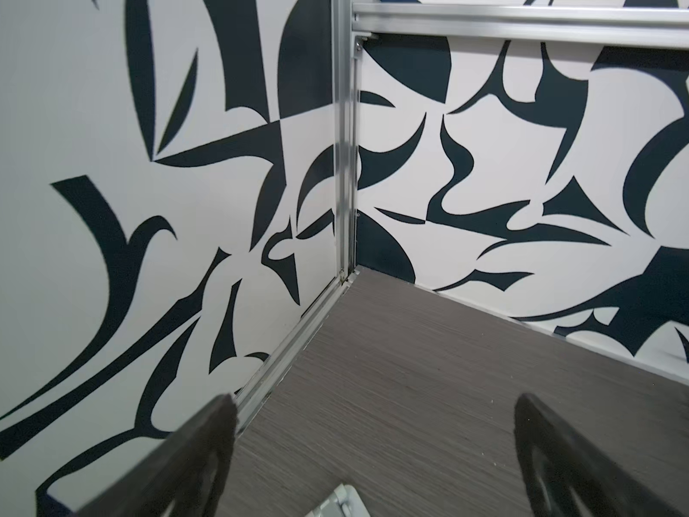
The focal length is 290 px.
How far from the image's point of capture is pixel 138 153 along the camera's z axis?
249 mm

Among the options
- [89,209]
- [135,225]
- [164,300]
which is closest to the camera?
[89,209]

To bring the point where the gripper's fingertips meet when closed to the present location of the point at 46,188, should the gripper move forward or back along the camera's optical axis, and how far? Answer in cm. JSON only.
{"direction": "forward", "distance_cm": 11.4}

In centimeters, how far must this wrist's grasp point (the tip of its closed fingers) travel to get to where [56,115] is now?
25.7

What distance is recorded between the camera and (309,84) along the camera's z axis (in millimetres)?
403

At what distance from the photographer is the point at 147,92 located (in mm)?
241

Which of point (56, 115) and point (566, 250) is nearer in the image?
point (56, 115)

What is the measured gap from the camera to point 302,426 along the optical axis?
1.211 feet

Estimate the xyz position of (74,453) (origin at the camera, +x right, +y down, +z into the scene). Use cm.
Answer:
(-23.2, 15.8, 28.2)

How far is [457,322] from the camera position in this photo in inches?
19.18

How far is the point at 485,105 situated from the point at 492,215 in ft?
0.523

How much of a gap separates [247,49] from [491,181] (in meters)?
0.368

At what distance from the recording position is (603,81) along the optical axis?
312 mm

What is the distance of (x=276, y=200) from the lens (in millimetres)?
415

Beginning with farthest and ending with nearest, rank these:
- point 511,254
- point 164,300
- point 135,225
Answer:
point 511,254 > point 164,300 > point 135,225

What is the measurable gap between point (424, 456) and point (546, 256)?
33.9 cm

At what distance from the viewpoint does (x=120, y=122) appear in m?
0.232

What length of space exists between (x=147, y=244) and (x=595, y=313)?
24.63 inches

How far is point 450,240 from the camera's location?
0.512 meters

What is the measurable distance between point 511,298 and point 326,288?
36.6cm

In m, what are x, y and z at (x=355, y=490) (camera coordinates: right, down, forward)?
(0.014, 0.226, 0.311)

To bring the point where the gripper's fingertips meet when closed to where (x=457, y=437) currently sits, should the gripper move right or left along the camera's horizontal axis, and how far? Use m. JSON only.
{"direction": "right", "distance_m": 0.133}

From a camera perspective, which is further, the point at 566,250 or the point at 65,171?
the point at 566,250

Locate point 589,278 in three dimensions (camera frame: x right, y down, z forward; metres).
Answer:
(0.392, 0.030, 0.425)

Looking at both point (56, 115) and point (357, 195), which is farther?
point (357, 195)

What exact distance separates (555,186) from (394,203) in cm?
25.6

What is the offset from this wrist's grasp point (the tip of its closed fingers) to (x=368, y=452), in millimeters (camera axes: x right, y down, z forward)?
(21, 164, 248)
